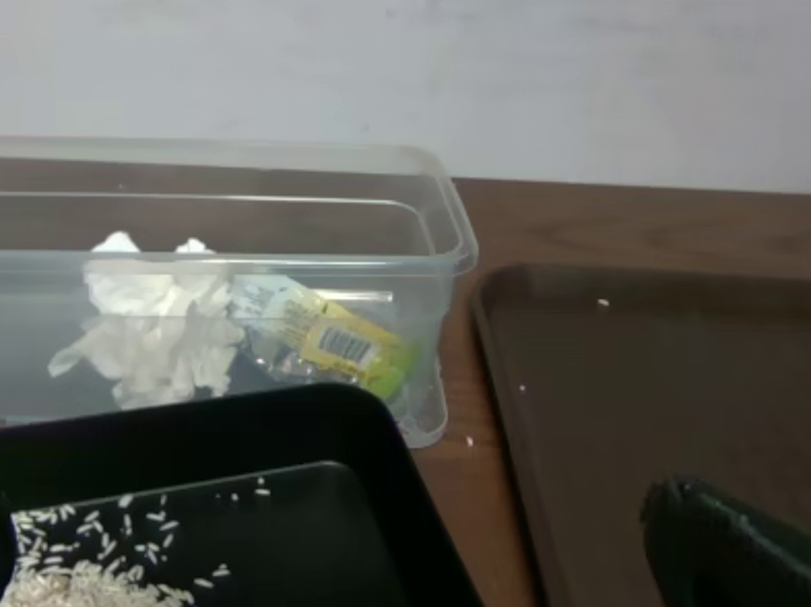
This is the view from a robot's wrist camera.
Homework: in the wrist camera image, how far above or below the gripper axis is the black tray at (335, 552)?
Down: 15.0 cm
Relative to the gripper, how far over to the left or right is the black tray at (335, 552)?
Right: 0.5 cm
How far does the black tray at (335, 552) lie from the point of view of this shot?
27.4 cm
